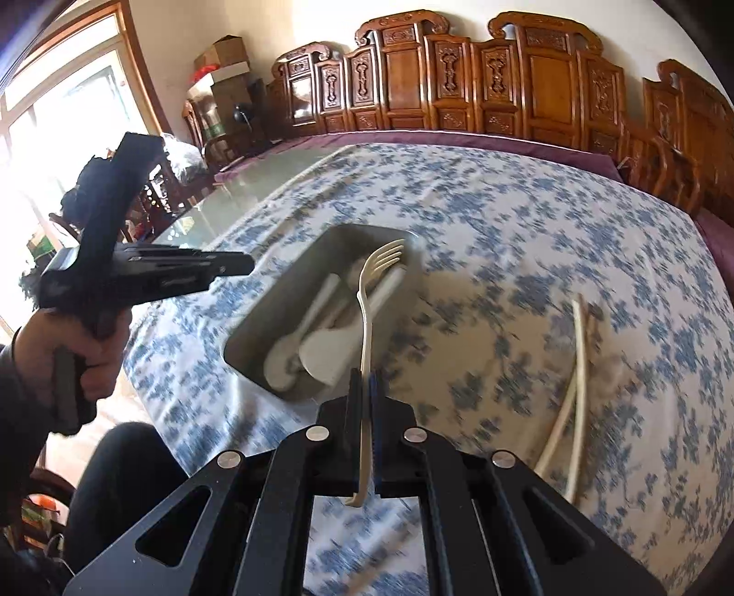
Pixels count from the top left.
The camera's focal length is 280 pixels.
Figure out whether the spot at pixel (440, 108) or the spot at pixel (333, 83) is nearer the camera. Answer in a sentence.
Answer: Between the spot at pixel (333, 83) and the spot at pixel (440, 108), the one that comes first in depth is the spot at pixel (440, 108).
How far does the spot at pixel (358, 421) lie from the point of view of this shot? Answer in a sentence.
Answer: Seen from the camera, the spot at pixel (358, 421) lies at a depth of 8.7 cm.
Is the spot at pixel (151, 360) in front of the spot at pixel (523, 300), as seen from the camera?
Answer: no
